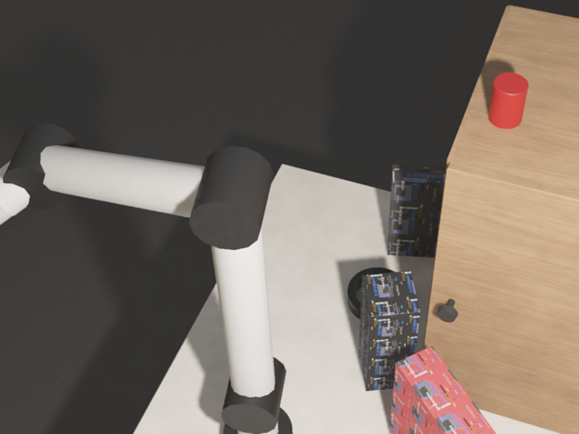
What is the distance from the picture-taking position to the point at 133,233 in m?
2.759

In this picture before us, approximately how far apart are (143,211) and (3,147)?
529mm

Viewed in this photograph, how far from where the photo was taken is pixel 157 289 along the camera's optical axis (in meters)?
2.625

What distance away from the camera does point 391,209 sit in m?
1.631

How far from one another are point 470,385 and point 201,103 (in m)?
1.836

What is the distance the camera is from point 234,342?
124.9 cm

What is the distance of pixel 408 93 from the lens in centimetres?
312.2

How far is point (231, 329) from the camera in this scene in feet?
4.036

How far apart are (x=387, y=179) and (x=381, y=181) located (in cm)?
2.2

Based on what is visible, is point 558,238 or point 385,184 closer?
point 558,238

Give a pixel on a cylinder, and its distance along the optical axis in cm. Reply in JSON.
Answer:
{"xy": [508, 100], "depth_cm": 117.8}

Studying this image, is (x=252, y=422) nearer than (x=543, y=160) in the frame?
No

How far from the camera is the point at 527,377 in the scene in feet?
4.611

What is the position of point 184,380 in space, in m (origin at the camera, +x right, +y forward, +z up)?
(-0.164, 1.560, -0.257)

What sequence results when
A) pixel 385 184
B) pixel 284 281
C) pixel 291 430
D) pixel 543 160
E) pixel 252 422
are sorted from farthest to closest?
pixel 385 184 → pixel 284 281 → pixel 291 430 → pixel 252 422 → pixel 543 160

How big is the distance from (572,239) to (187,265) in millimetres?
1622

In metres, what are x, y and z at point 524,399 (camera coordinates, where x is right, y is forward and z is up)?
(0.342, 1.447, -0.266)

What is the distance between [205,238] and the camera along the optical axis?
1.082 meters
